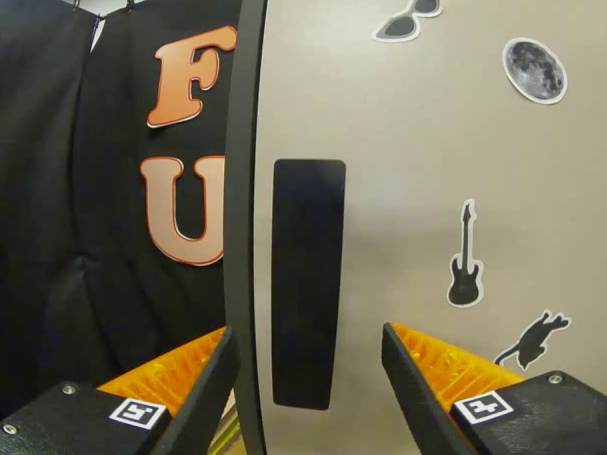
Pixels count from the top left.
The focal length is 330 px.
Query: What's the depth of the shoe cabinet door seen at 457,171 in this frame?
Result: Approx. 5.7 inches
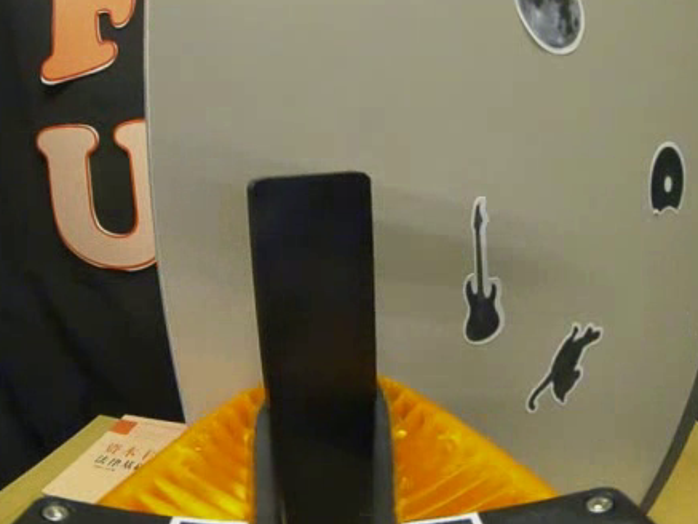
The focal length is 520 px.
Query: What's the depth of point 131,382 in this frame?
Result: Approx. 33.6 inches
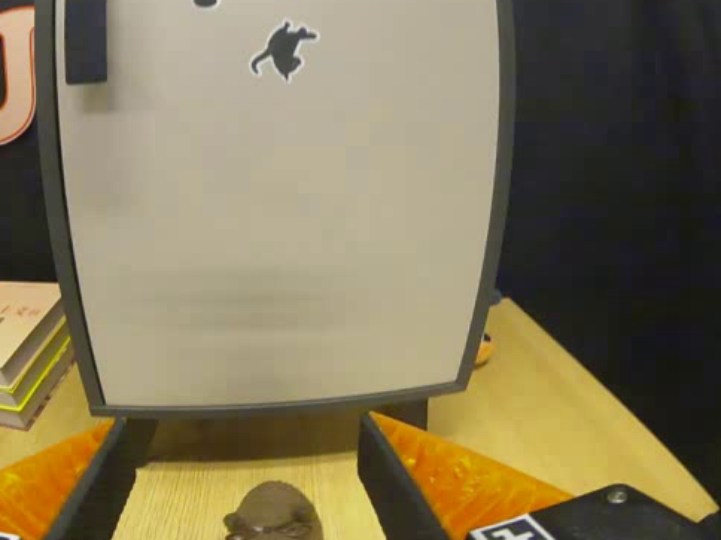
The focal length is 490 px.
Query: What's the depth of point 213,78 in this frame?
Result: Approx. 10.6 inches
